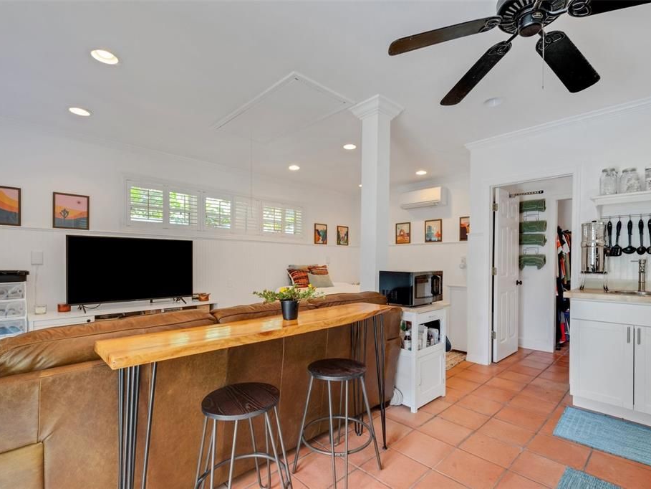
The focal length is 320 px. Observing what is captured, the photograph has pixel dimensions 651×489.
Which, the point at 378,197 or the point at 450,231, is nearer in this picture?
the point at 378,197

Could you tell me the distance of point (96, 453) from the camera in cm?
134

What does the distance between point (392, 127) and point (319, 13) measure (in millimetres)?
1689

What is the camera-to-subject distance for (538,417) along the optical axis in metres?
2.41

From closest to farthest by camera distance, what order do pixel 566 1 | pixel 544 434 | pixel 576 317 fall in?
pixel 566 1 → pixel 544 434 → pixel 576 317

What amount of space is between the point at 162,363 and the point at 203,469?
60cm

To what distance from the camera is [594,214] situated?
2839 millimetres

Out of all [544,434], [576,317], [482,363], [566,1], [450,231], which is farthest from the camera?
[450,231]

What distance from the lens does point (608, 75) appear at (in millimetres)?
2273

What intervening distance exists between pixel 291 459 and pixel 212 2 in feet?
8.52

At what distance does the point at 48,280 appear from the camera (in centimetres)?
358

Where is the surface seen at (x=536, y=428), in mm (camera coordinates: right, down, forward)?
(1523, 1325, 2264)

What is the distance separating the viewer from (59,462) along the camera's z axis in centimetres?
125

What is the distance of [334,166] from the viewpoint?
4.71 meters

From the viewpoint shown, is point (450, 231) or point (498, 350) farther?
point (450, 231)

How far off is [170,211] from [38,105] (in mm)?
1701

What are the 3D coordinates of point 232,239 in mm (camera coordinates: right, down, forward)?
(-1386, -71, 4931)

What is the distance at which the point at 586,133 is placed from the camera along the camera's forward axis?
2925 millimetres

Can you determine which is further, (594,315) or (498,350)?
(498,350)

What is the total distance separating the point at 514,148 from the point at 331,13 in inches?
102

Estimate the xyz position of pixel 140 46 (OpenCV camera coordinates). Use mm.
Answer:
(-1171, -1262, 2119)

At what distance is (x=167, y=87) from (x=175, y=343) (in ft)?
7.37

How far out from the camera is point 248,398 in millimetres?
1440
